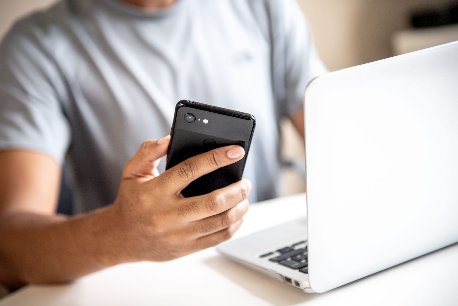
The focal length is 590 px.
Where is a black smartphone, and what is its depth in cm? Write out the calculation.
Location: (208, 137)
Endpoints: (207, 104), (208, 192)
Apparent size = √((208 − 207)² + (192 − 104)²) = 88 px
Physical size ≈ 7.8 cm
Depth = focal length × physical size ÷ apparent size = 590 × 7.8 ÷ 88 = 52.3 cm
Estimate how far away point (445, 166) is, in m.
0.548
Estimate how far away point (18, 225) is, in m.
0.699
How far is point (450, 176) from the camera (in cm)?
55.3
